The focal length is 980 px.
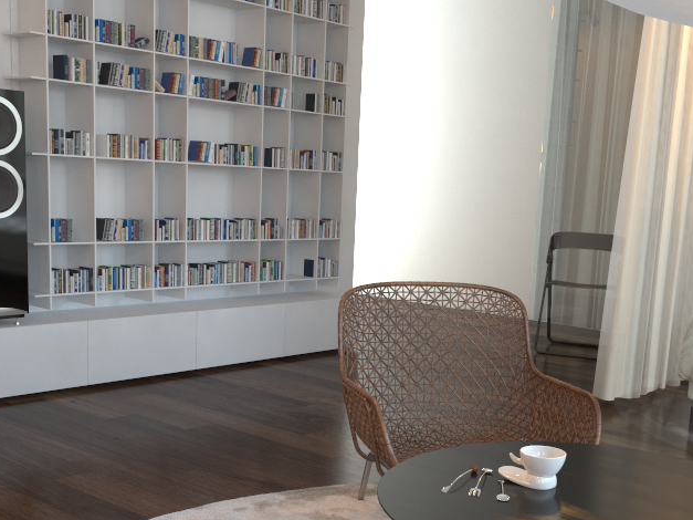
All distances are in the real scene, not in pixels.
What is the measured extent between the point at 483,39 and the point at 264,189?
10.00 feet

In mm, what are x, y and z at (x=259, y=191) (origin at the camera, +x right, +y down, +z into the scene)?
(-480, -370, 5549)

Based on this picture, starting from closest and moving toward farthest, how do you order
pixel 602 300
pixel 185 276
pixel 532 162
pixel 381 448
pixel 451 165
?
1. pixel 381 448
2. pixel 602 300
3. pixel 185 276
4. pixel 532 162
5. pixel 451 165

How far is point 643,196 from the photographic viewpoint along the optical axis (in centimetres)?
365

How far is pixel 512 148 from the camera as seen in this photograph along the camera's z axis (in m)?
7.88

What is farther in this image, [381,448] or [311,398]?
[311,398]

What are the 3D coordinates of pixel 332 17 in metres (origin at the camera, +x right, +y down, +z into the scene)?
(-0.08, -1.39, 5.88)

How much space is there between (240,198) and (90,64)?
1224mm

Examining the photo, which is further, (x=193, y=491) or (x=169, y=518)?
(x=193, y=491)

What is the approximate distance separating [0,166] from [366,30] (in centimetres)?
511

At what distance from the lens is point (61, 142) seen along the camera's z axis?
464cm

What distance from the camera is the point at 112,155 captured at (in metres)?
4.85

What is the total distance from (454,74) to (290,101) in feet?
9.61

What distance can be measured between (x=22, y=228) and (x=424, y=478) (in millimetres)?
2993

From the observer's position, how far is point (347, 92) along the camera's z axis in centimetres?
633

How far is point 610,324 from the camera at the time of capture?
375cm

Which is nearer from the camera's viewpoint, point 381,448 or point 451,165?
point 381,448

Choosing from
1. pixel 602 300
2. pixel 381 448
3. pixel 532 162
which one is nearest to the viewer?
pixel 381 448

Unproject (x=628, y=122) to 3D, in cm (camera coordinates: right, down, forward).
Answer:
(106, -51, 369)

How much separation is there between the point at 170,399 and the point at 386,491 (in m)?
2.85

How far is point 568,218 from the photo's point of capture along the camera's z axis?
386cm

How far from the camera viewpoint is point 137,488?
3.23m

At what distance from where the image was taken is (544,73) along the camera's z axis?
7672 millimetres
